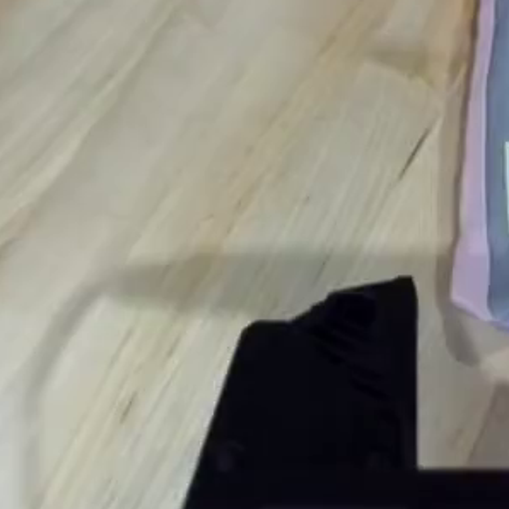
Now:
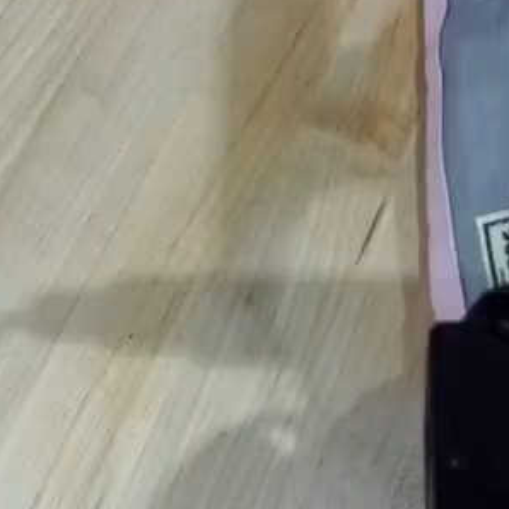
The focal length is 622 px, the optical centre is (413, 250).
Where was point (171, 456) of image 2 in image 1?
[236, 312]
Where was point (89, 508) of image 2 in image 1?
[171, 341]
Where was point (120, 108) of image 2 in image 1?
[219, 31]
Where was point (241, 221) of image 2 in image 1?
[308, 133]
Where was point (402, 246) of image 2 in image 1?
[438, 169]
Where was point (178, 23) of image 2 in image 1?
out of view
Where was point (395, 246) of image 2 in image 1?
[432, 168]
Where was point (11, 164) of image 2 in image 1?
[132, 69]
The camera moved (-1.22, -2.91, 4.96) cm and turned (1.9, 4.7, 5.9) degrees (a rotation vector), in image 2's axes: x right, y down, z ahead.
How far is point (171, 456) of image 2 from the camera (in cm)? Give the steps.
Same point in image 1: (236, 312)
Lens distortion: small
Corrected for the turn = (236, 312) rotated by (-1.9, -4.7, -5.9) degrees = (187, 356)
Shift in y = 356 - 456 = -100 px
Pixels from centre = 356 - 250 = 106 px
Depth = (focal length * move down - pixels from centre * move ahead) / shift = (622 * (-2.91) - 106 * 4.96) / (-100) = (-1810.02 - 525.76) / (-100) = -2335.78 / (-100) = 23.4 cm
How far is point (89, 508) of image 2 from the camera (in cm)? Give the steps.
Same point in image 1: (171, 341)
Lens distortion: small
Corrected for the turn = (171, 341) rotated by (-1.9, -4.7, -5.9) degrees = (121, 394)
Shift in y = 394 - 508 = -114 px
Pixels from centre = 394 - 250 = 144 px
Depth = (focal length * move down - pixels from centre * move ahead) / shift = (622 * (-2.91) - 144 * 4.96) / (-114) = (-1810.02 - 714.24) / (-114) = -2524.26 / (-114) = 22.1 cm
